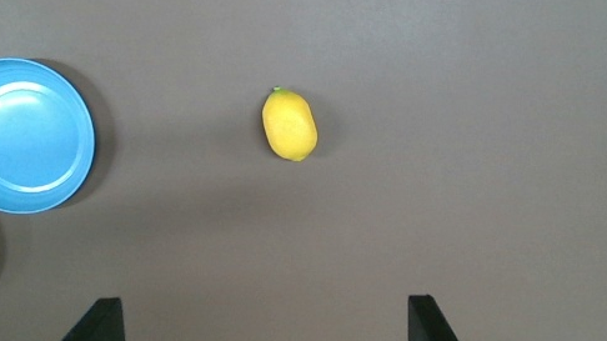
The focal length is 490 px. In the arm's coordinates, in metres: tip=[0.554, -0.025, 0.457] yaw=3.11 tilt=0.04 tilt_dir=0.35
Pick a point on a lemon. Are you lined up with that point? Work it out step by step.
Lemon: pixel (289, 124)
Where the gripper would land: (298, 133)
Error right in the picture ≈ -0.010 m
Error up in the picture ≈ 0.011 m
Picture right, in the arm's axes = (cos(yaw), sin(yaw)) = (cos(3.11), sin(3.11)) = (-1.000, 0.032)
Picture up, in the arm's axes = (-sin(yaw), cos(yaw)) = (-0.032, -1.000)
Move = error right · picture right + error up · picture up = -0.010 · (-1.000, 0.032) + 0.011 · (-0.032, -1.000) = (0.010, -0.011) m
Target = tip + move = (0.554, -0.025) + (0.010, -0.011) = (0.564, -0.036) m
Length of the move = √(0.010² + (-0.011)²) = 0.015 m
Lined up (within 0.02 m)? 0.015 < 0.02, so yes
